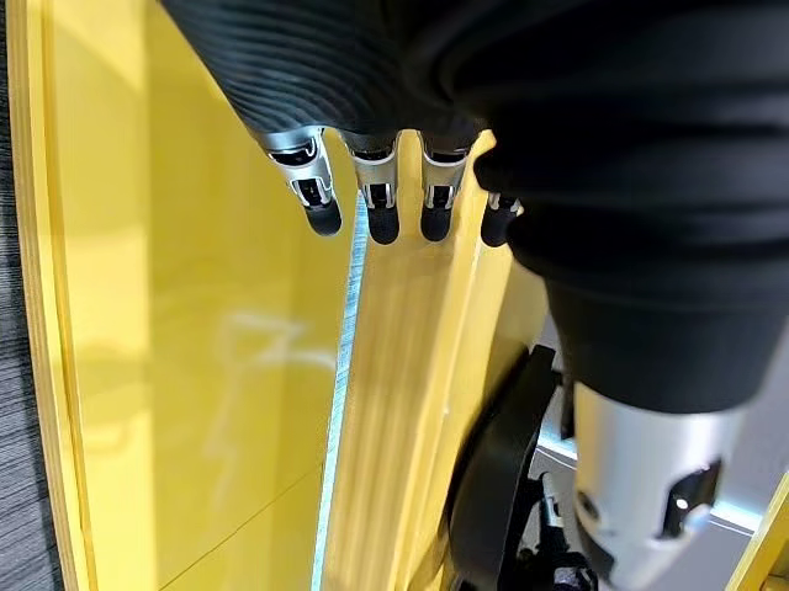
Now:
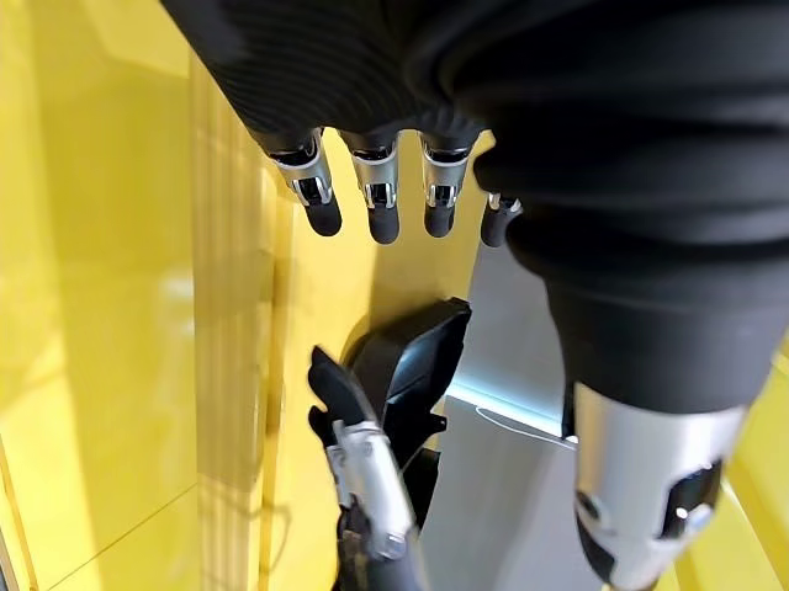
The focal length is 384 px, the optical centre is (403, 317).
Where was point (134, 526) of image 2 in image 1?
[193, 573]
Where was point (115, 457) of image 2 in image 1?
[183, 500]
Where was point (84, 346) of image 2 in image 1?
[168, 386]
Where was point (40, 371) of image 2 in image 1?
[127, 412]
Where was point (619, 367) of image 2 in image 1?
on the gripper
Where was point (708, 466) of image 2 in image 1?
on the gripper
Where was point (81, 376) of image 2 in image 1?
[163, 416]
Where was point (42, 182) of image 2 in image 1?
[148, 225]
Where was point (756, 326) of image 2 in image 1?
on the gripper
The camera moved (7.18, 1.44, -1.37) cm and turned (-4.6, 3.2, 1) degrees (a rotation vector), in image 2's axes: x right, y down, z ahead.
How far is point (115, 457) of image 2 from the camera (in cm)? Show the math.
In image 1: (183, 500)
Lens distortion: small
With the camera's turn undone = (183, 500) rotated by (4.6, -3.2, -1) degrees = (165, 473)
Parallax in x = 165 − 115 = 50 px
Pixels from centre = 165 − 403 = -238 px
Depth = (focal length × move right − pixels from centre × move ahead) / parallax = (384 × 7.18 − (-238) × (-1.37)) / 50 = (2757.12 − 326.06) / 50 = 2431.06 / 50 = 48.6 cm
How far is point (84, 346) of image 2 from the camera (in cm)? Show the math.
In image 1: (168, 386)
Lens distortion: small
With the camera's turn undone = (168, 386) rotated by (4.6, -3.2, -1) degrees = (141, 361)
Parallax in x = 141 − 84 = 57 px
Pixels from centre = 141 − 403 = -262 px
Depth = (focal length × move right − pixels from centre × move ahead) / parallax = (384 × 7.18 − (-262) × (-1.37)) / 57 = (2757.12 − 358.94) / 57 = 2398.18 / 57 = 42.1 cm
